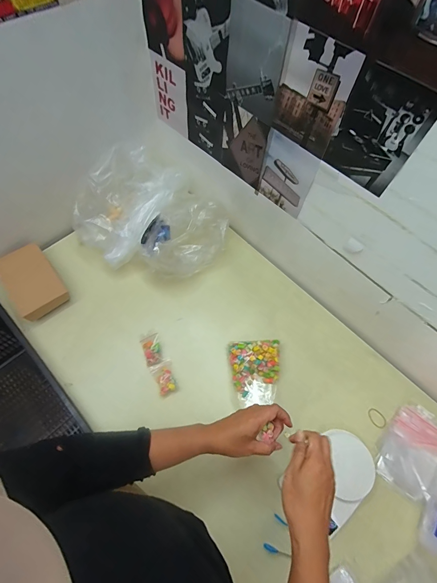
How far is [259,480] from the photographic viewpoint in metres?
0.59

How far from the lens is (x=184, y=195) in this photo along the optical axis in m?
0.81

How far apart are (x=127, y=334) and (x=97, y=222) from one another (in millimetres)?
294

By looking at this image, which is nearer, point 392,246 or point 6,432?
point 392,246

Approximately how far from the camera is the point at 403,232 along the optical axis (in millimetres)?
500

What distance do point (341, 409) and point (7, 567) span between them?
649mm

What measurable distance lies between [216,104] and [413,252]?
48.2 centimetres

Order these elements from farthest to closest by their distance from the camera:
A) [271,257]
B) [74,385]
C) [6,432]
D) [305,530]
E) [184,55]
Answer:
[6,432] > [271,257] > [74,385] > [184,55] > [305,530]

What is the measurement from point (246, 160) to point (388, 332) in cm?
51.3

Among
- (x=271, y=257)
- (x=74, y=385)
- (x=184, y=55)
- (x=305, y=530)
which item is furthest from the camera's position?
(x=271, y=257)

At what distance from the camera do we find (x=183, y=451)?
1.456 ft

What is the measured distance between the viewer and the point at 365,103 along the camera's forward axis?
41.3cm

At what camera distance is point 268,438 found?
1.588 ft

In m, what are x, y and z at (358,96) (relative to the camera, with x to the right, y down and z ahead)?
(0.196, -0.274, 0.416)

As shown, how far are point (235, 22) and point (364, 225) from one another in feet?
1.31

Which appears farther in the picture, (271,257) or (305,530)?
(271,257)

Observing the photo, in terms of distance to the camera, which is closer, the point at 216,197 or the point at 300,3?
the point at 300,3

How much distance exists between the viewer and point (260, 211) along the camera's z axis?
729mm

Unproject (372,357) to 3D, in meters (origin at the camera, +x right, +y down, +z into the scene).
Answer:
(0.371, 0.160, 0.716)

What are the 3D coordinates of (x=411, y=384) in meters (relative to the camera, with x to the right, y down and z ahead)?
(0.452, 0.217, 0.695)

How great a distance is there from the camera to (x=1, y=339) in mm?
892

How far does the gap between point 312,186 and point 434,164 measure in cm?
20.9

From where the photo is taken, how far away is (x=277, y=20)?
42.5 cm
